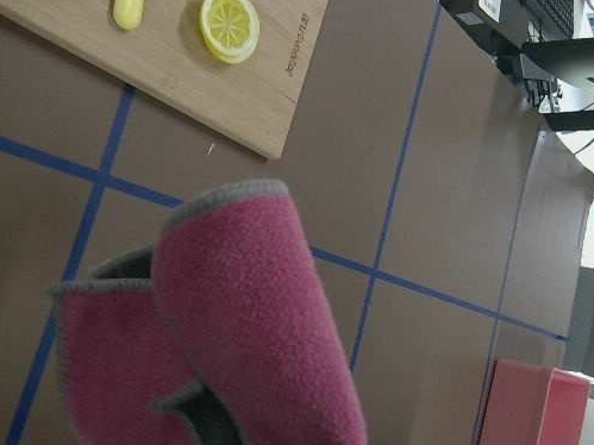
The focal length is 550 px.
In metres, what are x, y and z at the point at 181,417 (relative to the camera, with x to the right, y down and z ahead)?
(-0.040, 0.067, 0.194)

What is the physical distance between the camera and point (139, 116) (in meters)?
0.47

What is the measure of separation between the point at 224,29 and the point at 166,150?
0.12 metres

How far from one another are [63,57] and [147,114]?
0.08 meters

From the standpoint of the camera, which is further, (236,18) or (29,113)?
(236,18)

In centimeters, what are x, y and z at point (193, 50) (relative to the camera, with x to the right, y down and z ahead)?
(-9.0, -15.0, 48.0)

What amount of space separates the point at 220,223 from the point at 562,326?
4.206ft

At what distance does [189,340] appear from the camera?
0.17 meters

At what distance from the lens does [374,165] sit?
70.4 cm

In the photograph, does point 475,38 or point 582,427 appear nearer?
point 475,38

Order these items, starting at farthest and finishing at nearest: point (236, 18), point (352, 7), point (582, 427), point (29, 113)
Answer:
point (582, 427) → point (352, 7) → point (236, 18) → point (29, 113)

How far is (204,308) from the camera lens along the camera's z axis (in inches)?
6.52

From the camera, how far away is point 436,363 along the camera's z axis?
86.2 centimetres

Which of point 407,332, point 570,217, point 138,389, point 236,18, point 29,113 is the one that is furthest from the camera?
point 570,217

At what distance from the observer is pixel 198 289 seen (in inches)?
6.53

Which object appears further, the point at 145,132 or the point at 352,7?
the point at 352,7

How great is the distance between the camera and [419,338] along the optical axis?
818 mm

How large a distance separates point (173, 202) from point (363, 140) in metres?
0.28

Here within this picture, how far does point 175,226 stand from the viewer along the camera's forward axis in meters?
0.17

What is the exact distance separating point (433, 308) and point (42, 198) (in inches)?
23.64

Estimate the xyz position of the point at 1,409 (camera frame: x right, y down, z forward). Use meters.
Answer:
(-0.216, 0.137, 0.413)

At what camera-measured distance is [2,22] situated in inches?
15.27

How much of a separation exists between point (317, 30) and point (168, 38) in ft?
0.61
